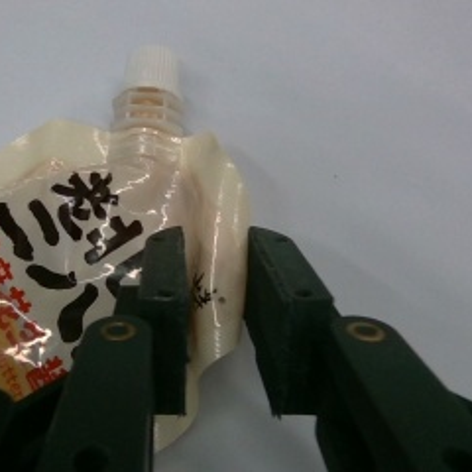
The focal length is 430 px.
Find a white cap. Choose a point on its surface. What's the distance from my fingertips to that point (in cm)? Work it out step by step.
Where the fingertips would meet: pixel (211, 260), depth ≈ 11.2 cm
White cap: pixel (154, 63), depth ≈ 14.0 cm
Forward = object depth - fingertip depth = 14.0 - 11.2 = 2.8 cm
Right of the fingertips ≈ -1.7 cm
Down from the fingertips ≈ -6.3 cm
Distance = √(forward² + right² + down²) = √(2.8² + (-1.7)² + (-6.3)²) = 7.1 cm
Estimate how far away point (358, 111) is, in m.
0.144
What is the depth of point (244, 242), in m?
0.096
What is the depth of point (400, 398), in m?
0.054
